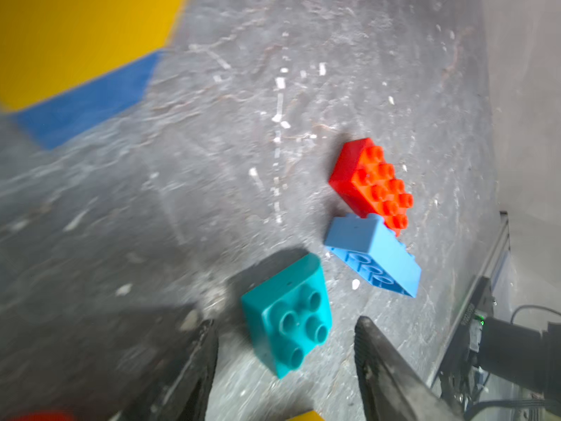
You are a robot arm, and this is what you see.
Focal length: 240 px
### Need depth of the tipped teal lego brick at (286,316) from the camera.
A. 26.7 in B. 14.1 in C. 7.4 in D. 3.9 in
D. 3.9 in

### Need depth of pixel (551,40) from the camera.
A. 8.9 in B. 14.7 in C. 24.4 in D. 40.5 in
B. 14.7 in

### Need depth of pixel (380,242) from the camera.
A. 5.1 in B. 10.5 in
A. 5.1 in

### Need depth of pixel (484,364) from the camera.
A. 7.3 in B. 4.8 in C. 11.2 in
C. 11.2 in

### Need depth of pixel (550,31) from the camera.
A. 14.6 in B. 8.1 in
A. 14.6 in

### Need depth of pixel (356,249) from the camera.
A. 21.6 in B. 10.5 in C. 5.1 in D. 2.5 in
C. 5.1 in

